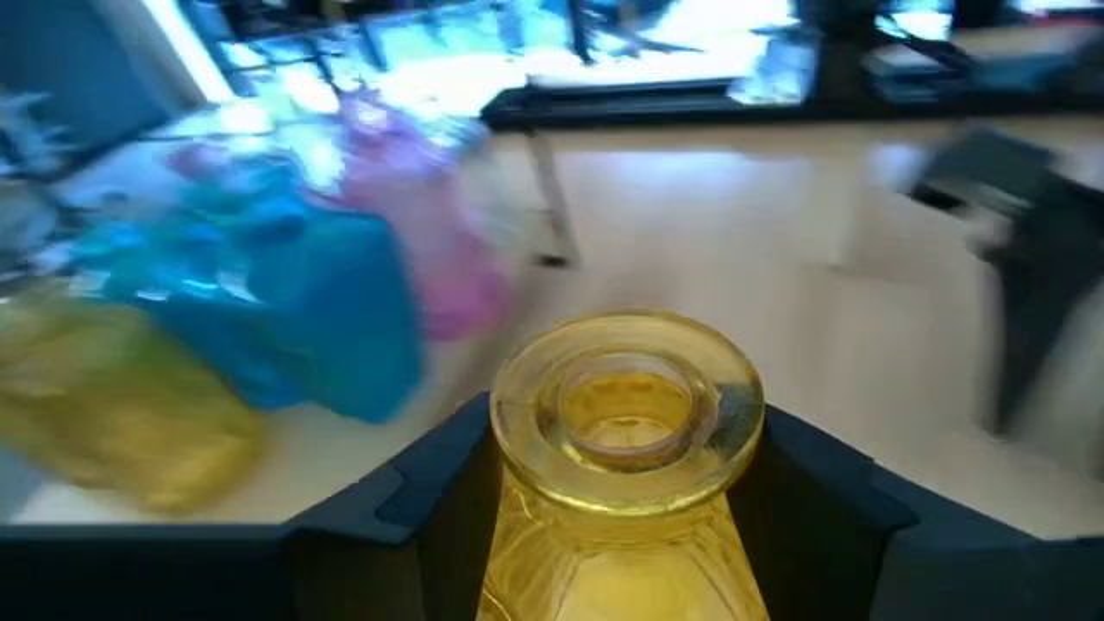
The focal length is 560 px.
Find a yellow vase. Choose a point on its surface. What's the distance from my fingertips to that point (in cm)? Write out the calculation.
Where the fingertips would meet: pixel (608, 414), depth ~ 11.0 cm
Yellow vase: pixel (627, 397), depth ~ 9.9 cm
Ahead = object depth - fingertip depth = 9.9 - 11.0 = -1.1 cm
Right of the fingertips ~ 0.2 cm
Down from the fingertips ~ -0.5 cm
Straight-line distance = sqrt(ahead**2 + right**2 + down**2) = sqrt((-1.1)**2 + 0.2**2 + (-0.5)**2) = 1.2 cm
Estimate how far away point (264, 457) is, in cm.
27.9
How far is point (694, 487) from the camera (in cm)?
8.0
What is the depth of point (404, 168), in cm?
26.4
